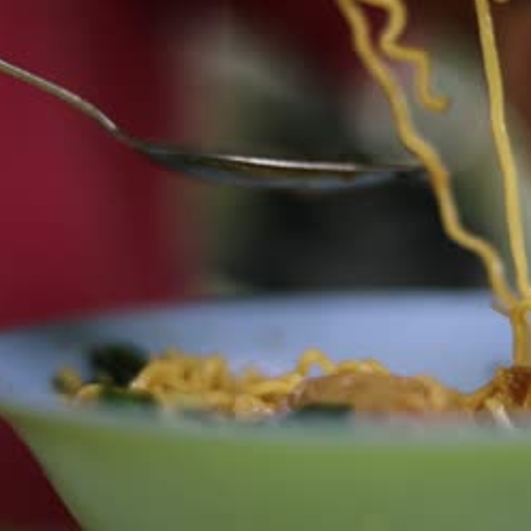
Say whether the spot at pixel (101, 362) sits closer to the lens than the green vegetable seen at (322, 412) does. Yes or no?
no
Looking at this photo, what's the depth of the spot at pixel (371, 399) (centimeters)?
34.7
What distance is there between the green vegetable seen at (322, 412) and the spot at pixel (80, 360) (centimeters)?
10.4
